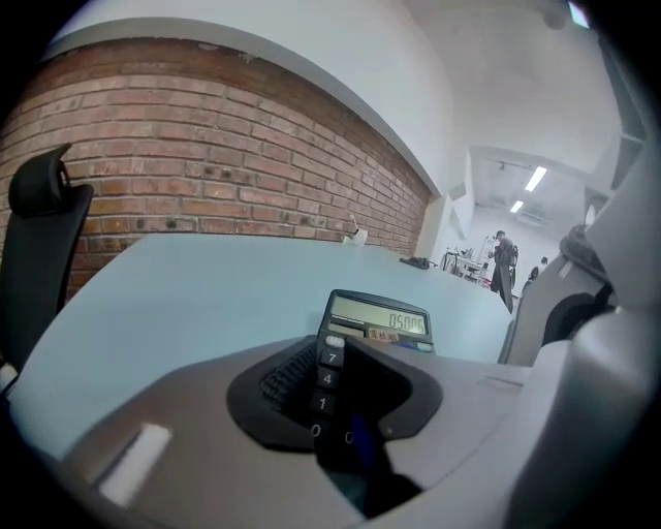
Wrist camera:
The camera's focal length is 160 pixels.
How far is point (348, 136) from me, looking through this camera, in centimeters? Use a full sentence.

From where the picture was taken, point (348, 136) is about 66 centimeters away.

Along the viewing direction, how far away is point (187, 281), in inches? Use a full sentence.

Relative to the camera, point (187, 281) sits at a depth of 8 inches.

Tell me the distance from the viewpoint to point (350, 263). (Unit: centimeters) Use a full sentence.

From where the picture was taken, point (350, 263) is about 49 centimeters away.

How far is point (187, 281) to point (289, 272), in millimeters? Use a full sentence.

Measured in 3D, the distance from point (187, 281) to point (289, 272) is 191 millimeters.

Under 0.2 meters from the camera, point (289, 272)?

no

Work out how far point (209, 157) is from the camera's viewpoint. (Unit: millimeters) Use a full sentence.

Point (209, 157) has a depth from the camera of 369 millimeters.

